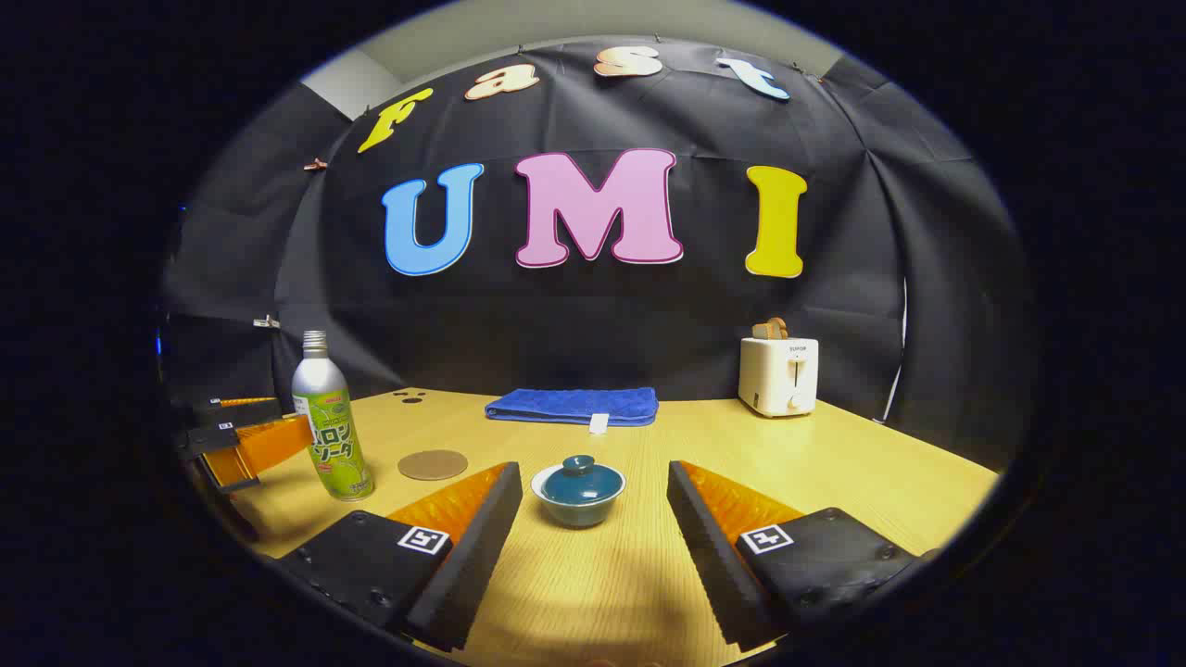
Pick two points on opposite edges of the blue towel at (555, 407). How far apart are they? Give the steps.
Physical span ≈ 37.7 cm
Opposite edges: (485, 408), (658, 406)
Apparent span = sqrt((658 - 485)^2 + (408 - 406)^2) = 173 px
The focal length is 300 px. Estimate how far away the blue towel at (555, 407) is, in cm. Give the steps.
Depth = focal length * physical span / apparent span = 300 * 37.7 / 173 = 65.4 cm
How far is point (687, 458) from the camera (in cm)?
38.2
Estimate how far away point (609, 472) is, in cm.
24.6
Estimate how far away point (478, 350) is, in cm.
75.9
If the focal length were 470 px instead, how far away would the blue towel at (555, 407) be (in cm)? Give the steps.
Depth = focal length * physical span / apparent span = 470 * 37.7 / 173 = 102.4 cm
